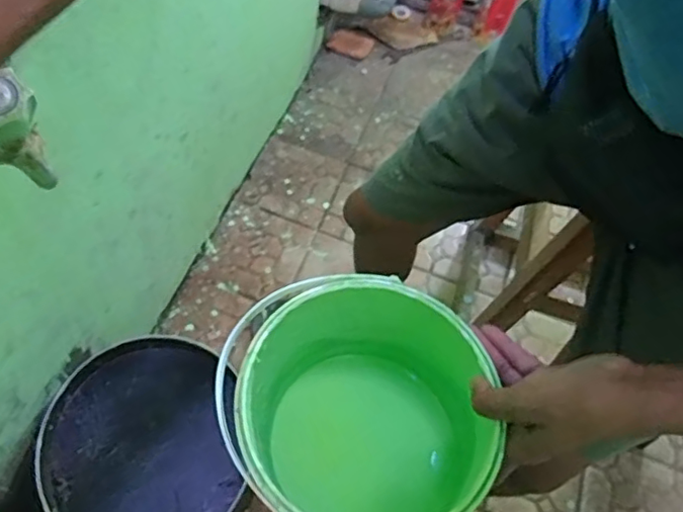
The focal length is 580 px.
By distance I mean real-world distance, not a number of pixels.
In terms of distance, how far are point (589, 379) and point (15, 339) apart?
595 mm

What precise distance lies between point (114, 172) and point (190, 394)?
1.168 ft

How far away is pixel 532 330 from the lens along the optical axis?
1.213 meters

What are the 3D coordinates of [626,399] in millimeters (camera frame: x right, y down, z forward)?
(164, 82, 363)

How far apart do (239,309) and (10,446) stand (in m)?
0.504

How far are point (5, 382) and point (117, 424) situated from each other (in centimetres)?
20.9

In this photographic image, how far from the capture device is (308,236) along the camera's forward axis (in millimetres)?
1256

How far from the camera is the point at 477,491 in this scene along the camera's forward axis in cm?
39.4

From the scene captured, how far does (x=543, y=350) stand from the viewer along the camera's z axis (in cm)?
118.6

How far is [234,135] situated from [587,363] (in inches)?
34.67

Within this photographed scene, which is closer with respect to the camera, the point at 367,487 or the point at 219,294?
the point at 367,487

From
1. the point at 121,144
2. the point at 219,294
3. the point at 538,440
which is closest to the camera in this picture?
the point at 538,440

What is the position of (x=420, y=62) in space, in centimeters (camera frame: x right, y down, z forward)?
(20.8, -51.7, 154.5)

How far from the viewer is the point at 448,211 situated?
649 millimetres

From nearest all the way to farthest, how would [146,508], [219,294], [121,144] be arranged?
1. [121,144]
2. [146,508]
3. [219,294]

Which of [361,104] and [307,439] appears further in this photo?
[361,104]

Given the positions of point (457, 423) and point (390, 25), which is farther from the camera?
point (390, 25)

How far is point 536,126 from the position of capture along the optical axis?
528mm

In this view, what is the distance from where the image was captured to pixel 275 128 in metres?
1.374

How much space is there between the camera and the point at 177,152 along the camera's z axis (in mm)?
887

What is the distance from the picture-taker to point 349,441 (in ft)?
1.890

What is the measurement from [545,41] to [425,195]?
203 millimetres

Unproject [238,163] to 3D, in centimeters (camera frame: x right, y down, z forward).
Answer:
(-22.2, -19.9, 122.2)
